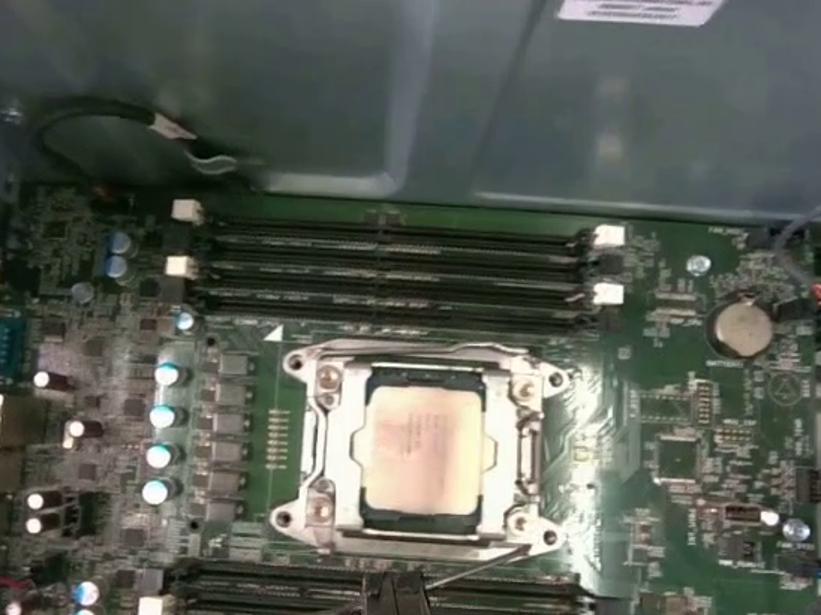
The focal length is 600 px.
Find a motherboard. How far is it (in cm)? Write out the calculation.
Location: (297, 395)
Edge pixels: (20, 451), (812, 451)
Size in the image = 812 − 20 = 792 px
Physical size ≈ 28.7 cm
Distance from the camera = focal length × physical size / size in the image = 600 × 28.7 / 792 = 21.7 cm
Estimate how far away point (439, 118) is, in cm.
16.6
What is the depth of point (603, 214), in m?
0.221
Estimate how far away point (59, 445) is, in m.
0.214
